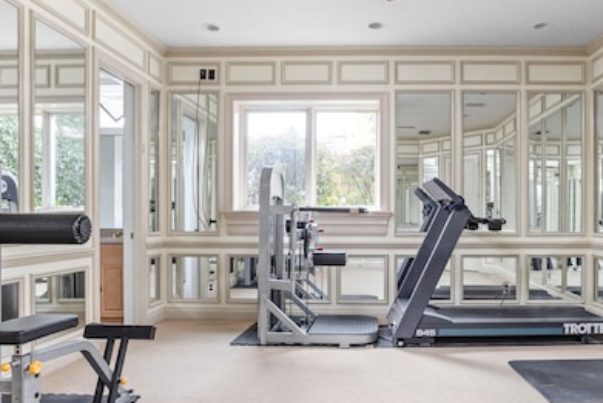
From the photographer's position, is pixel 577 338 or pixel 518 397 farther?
pixel 577 338

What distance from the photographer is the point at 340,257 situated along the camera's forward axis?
16.5 ft

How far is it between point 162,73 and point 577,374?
5.71 meters

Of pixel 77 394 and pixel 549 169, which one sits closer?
pixel 77 394

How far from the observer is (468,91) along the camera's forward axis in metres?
5.76

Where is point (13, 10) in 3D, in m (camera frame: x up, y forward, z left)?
(1.43, 4.04, 2.13)

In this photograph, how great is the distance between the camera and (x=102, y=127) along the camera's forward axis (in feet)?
22.6

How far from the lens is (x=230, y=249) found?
621 centimetres

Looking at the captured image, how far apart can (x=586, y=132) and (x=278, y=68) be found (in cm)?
391

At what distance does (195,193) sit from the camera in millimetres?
6367

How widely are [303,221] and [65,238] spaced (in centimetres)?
323

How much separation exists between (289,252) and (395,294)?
5.07ft

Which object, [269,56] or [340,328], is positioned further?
[269,56]

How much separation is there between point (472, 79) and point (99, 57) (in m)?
4.12

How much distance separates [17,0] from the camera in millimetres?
4082

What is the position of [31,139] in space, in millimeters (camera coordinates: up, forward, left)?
(474, 4158, 2090)

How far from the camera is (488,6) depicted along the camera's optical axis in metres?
4.64

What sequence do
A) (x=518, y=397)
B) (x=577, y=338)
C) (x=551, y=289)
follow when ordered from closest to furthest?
(x=518, y=397), (x=577, y=338), (x=551, y=289)

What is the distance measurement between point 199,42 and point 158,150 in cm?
142

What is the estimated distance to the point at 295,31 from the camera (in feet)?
18.3

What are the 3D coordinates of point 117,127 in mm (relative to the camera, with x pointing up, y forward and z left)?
(978, 6922, 2412)

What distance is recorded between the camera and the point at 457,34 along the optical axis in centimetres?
539

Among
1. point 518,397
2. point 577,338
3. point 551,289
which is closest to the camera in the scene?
point 518,397
